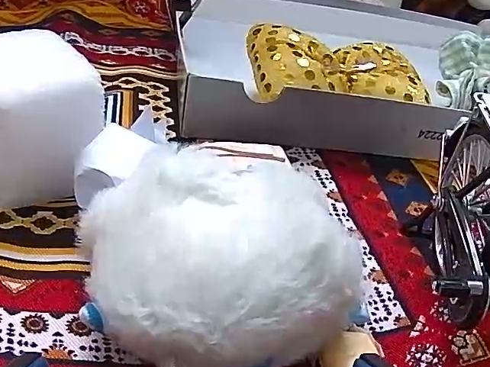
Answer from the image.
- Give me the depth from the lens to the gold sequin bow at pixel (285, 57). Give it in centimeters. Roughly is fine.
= 29
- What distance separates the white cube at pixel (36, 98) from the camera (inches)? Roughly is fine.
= 8
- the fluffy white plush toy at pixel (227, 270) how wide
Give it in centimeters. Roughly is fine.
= 8
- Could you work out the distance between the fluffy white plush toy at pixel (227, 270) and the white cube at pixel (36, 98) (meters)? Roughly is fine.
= 0.10
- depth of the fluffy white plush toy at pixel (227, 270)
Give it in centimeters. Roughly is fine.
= 16
